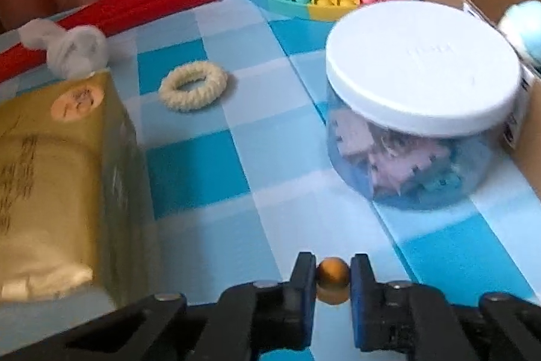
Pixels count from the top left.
Using the gold tissue pack as the anchor, say whether the cream hair scrunchie at x=194, y=87 is right or left of it in the image.
Right.

Seen from the camera, does the white lid have to move closer or farther to get over to the cream hair scrunchie at x=194, y=87?
Farther.

Reply with right or left: which side of the cream hair scrunchie at x=194, y=87 is the white scrunchie at x=76, y=46 on in the image?
Left.

Which side of the image would the white lid move toward on its way to the gold tissue pack, the left or the right?
Left.

Would the robot find the cream hair scrunchie at x=194, y=87 narrow enough for its fingers, which open to 8.1 centimetres?
Yes.

